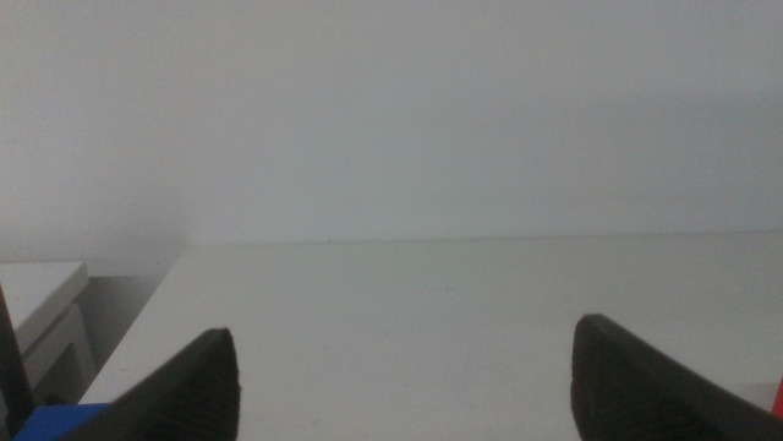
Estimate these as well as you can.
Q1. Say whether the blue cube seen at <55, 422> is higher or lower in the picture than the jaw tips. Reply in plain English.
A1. The blue cube seen at <55, 422> is lower in the picture.

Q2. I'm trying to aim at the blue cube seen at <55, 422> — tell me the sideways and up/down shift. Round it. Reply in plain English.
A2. Just 19 centimetres left and 15 centimetres down.

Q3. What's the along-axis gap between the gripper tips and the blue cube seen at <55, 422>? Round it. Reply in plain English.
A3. 15 centimetres from the fingertips.

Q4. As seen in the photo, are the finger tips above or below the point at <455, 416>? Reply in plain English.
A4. The finger tips appear above the point at <455, 416> in the photo.

